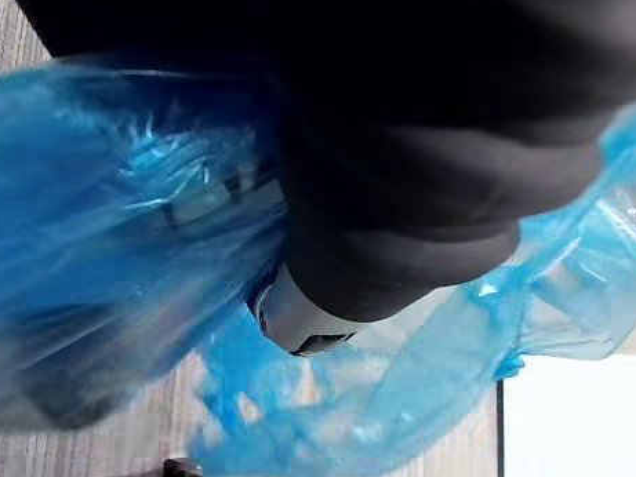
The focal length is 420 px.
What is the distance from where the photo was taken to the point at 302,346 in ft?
0.330

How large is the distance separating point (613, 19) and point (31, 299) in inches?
3.98

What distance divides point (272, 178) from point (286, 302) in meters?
0.028

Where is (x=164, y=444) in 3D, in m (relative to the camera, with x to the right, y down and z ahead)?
(-0.298, 0.400, 0.771)

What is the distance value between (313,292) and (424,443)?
0.093m

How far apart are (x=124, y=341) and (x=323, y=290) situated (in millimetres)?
51

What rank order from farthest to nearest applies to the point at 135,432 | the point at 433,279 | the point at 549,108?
1. the point at 135,432
2. the point at 433,279
3. the point at 549,108

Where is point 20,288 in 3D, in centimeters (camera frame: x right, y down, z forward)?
(-6.0, 1.0, 8.1)

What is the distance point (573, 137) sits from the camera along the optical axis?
5.3 cm

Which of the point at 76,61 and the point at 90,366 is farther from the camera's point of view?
the point at 90,366

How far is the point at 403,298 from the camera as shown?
0.083m

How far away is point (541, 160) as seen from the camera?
0.173ft

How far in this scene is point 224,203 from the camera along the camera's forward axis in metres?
0.077

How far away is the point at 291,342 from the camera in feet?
0.328

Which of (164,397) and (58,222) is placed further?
(164,397)

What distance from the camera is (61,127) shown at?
0.221ft

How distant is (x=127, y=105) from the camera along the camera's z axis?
0.218 feet

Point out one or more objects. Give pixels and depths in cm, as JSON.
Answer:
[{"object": "blue bag", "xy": [15, 246], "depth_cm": 7.7}]
